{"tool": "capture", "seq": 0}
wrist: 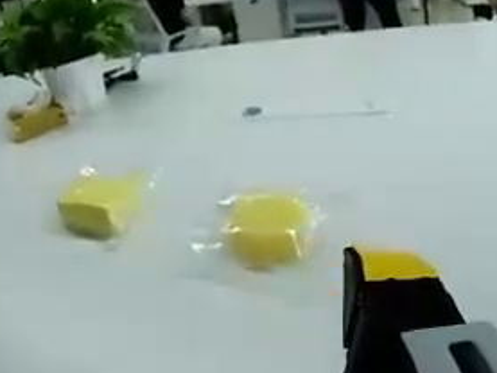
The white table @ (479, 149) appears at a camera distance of 43.2 centimeters.
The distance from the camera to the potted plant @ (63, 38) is 68.1 centimeters.
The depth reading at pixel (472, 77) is 62.3 centimeters.
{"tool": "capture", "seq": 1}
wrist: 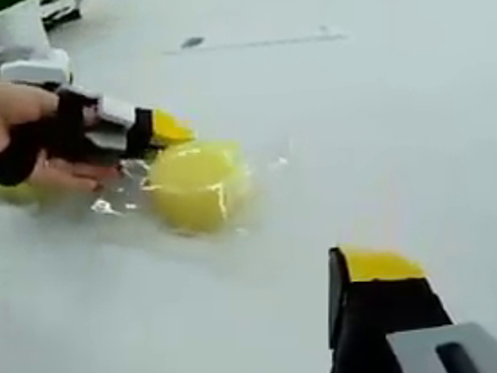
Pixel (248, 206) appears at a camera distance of 30.5 centimeters.
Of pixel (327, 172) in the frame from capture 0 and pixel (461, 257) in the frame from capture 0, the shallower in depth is pixel (461, 257) in the frame from capture 0.
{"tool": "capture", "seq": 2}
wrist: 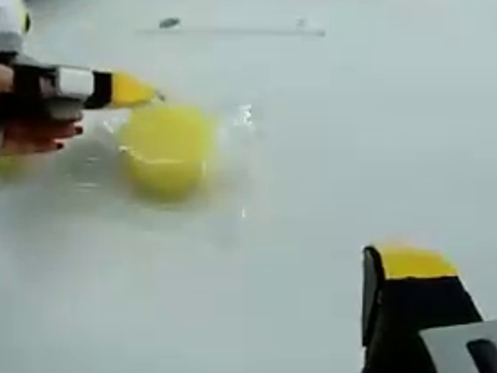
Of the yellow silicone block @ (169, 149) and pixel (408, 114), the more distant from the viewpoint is pixel (408, 114).
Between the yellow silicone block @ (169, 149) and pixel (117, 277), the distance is 10.3 centimeters.
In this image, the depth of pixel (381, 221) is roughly 27.5 centimeters.
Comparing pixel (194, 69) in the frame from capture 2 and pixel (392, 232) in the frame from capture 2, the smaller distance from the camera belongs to pixel (392, 232) in the frame from capture 2.
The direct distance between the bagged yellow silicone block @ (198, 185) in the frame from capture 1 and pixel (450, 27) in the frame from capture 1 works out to 43.1 centimeters.
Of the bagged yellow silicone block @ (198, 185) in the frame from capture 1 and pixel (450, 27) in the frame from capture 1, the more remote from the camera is pixel (450, 27) in the frame from capture 1.
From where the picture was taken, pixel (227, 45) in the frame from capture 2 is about 48.2 centimeters away.
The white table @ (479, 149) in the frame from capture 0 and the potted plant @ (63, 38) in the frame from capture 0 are 78.7 centimeters apart.
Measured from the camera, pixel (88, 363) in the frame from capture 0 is 26.9 centimeters away.
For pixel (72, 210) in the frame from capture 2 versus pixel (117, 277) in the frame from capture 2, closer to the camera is pixel (117, 277) in the frame from capture 2.
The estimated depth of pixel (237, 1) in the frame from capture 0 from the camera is 302.8 centimeters.
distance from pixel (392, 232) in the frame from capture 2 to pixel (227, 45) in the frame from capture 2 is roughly 33.8 centimeters
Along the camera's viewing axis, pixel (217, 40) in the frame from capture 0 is 323.2 centimeters out.
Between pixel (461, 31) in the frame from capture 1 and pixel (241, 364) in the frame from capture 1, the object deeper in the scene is pixel (461, 31) in the frame from capture 1.
